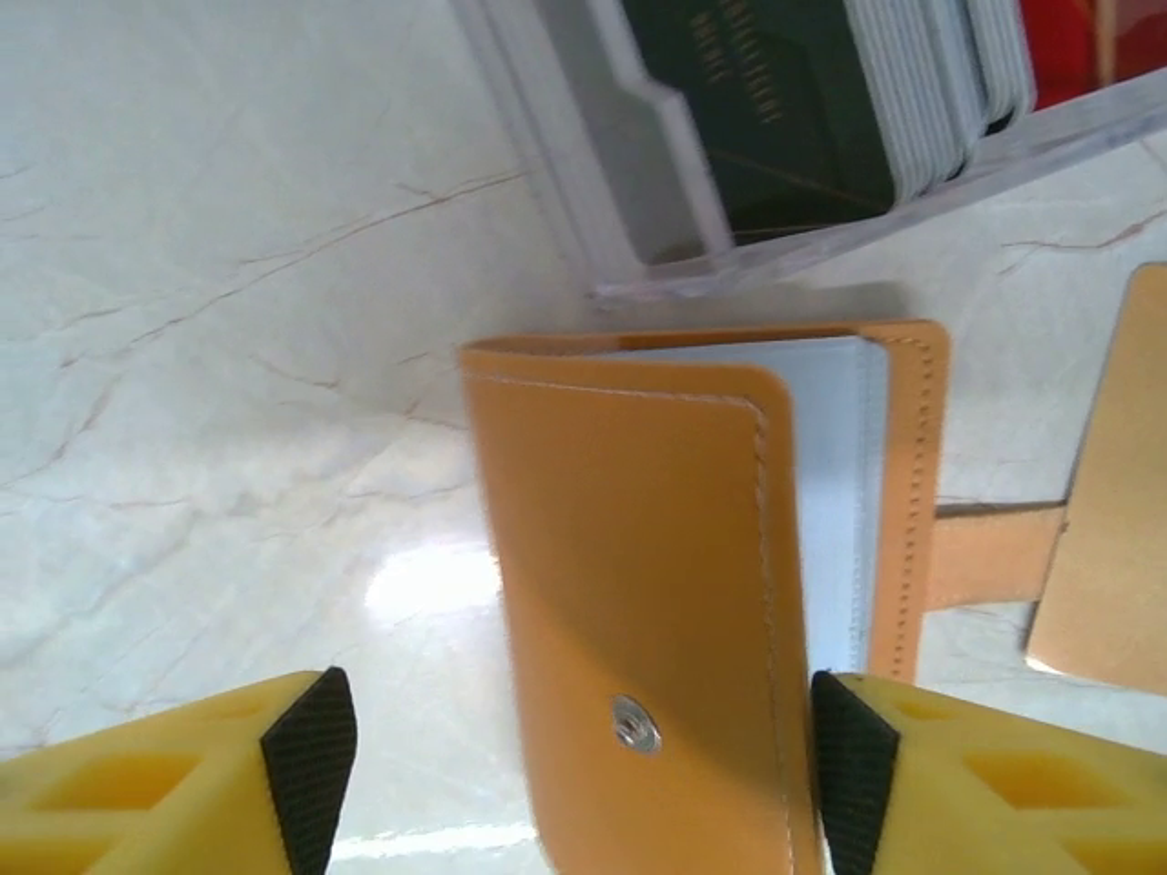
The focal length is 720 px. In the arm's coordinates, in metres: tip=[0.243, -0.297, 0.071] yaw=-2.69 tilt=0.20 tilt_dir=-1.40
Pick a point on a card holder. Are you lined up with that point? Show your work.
Card holder: at (639, 465)
Where the gripper would land: (571, 633)
Gap right in the image ≈ 0.008 m
Gap up in the image ≈ 0.032 m
Image right, in the arm's axes = (cos(yaw), sin(yaw)) = (cos(-2.69), sin(-2.69)) = (-0.900, -0.436)
Image up, in the arm's axes = (-sin(yaw), cos(yaw)) = (0.436, -0.900)
Move = gap right · image right + gap up · image up = 0.008 · (-0.900, -0.436) + 0.032 · (0.436, -0.900) = (0.007, -0.032) m
New position = tip + move = (0.243, -0.297) + (0.007, -0.032) = (0.250, -0.329) m
Length of the move = √(0.007² + (-0.032)²) = 0.033 m
Lined up (within 0.02 m)? 0.033 ≥ 0.02, so no
